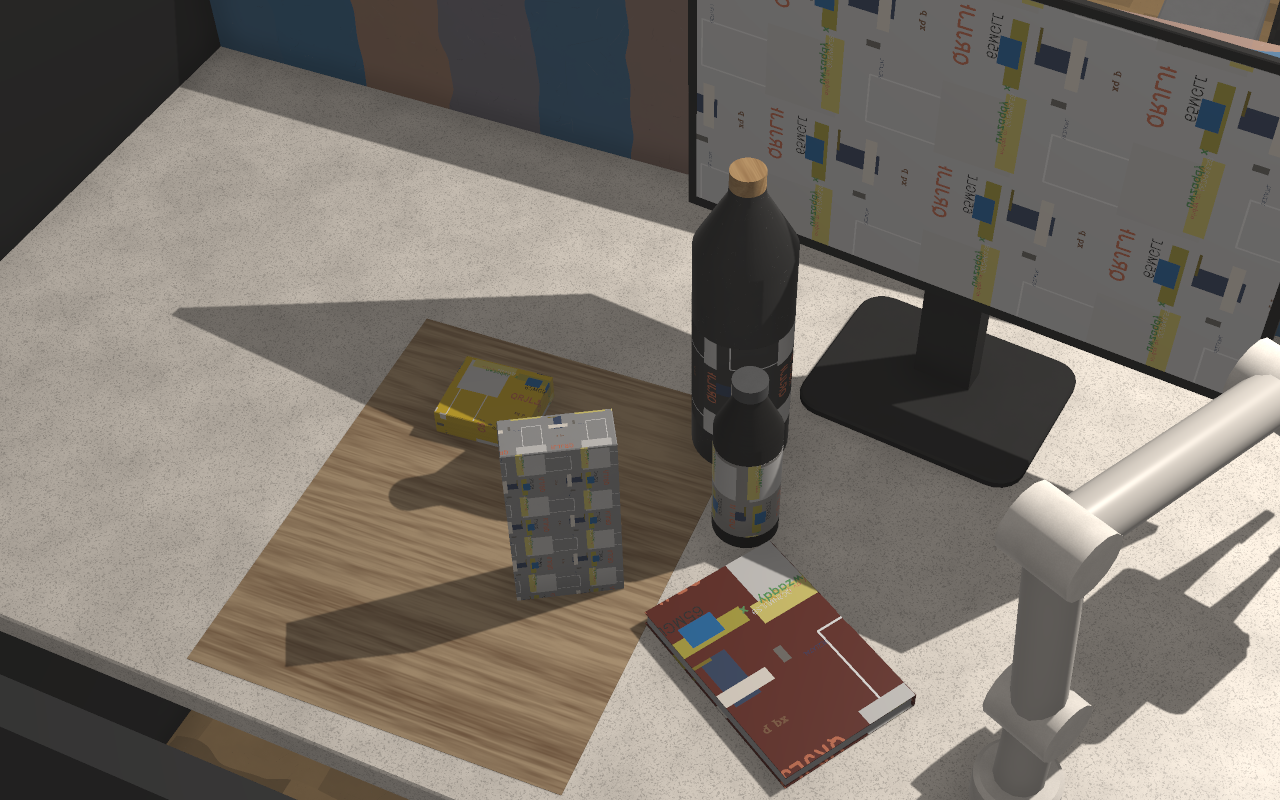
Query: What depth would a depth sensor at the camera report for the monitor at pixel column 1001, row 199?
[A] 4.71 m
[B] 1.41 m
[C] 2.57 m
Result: [B] 1.41 m
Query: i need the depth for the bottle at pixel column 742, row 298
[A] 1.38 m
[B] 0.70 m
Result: [A] 1.38 m
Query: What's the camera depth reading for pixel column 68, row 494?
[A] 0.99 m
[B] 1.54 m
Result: [B] 1.54 m
